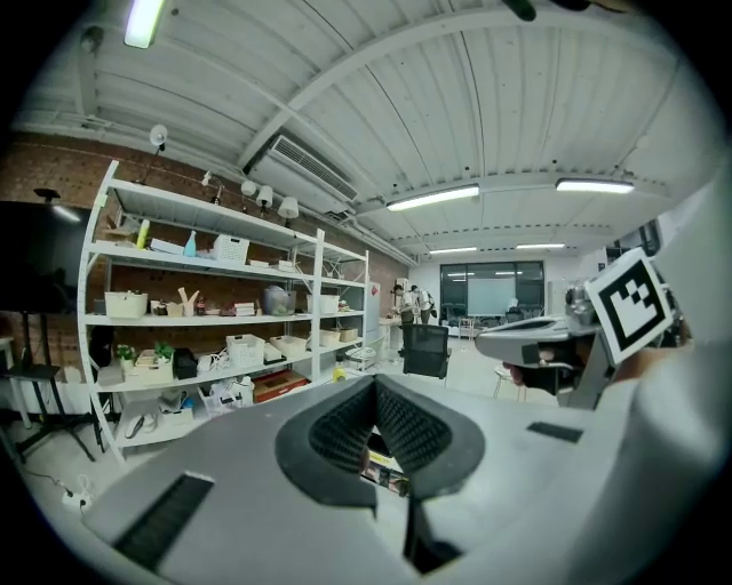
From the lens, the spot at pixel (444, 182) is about 2.15 meters away.
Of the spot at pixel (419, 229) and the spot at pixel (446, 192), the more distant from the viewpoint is the spot at pixel (419, 229).
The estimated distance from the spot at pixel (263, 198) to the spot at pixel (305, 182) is 0.66 meters.
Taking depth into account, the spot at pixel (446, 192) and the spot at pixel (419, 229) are 2.09 meters apart.
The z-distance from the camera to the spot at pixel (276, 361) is 1.44 meters.
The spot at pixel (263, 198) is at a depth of 1.37 meters.
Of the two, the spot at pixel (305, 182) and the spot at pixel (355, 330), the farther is the spot at pixel (355, 330).
